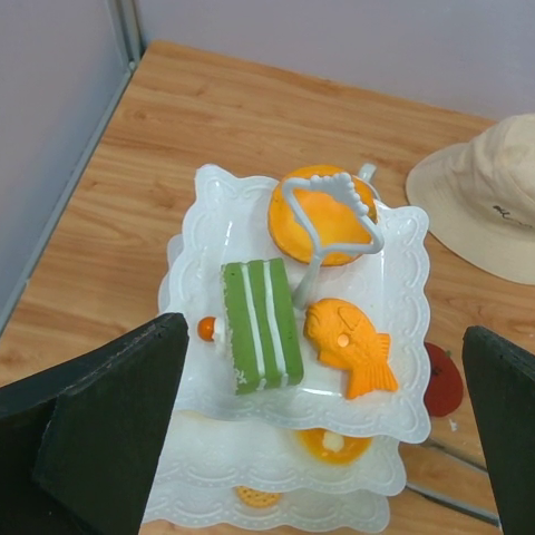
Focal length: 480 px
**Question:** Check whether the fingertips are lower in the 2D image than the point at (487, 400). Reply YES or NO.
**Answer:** NO.

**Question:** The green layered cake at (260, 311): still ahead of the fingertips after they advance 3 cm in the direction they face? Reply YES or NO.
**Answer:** YES

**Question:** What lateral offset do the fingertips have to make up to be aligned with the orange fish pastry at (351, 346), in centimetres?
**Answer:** 1.3 cm to the right, more or less.

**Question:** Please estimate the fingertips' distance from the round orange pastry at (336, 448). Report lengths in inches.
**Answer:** 8.3 in from the fingertips.

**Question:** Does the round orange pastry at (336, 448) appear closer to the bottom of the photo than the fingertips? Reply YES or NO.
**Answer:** YES.

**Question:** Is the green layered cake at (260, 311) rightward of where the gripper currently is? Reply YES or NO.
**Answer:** NO

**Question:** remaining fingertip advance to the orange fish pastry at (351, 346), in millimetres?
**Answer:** Roughly 52 mm ahead of the tips.

